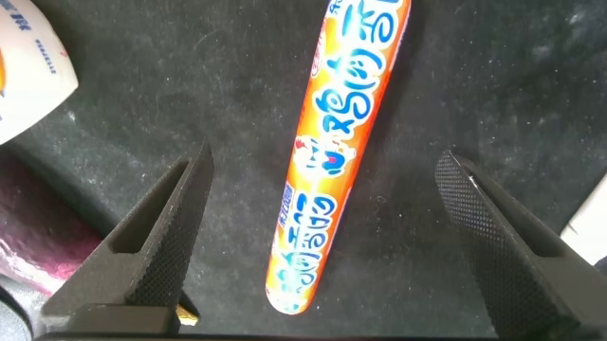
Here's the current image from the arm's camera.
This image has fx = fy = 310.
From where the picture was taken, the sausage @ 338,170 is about 12.1 centimeters away.
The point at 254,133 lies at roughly 14.4 centimeters from the camera.
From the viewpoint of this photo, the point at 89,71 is 14.1 centimeters away.
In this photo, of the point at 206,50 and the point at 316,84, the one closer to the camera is the point at 316,84.
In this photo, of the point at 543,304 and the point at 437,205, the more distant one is the point at 437,205.
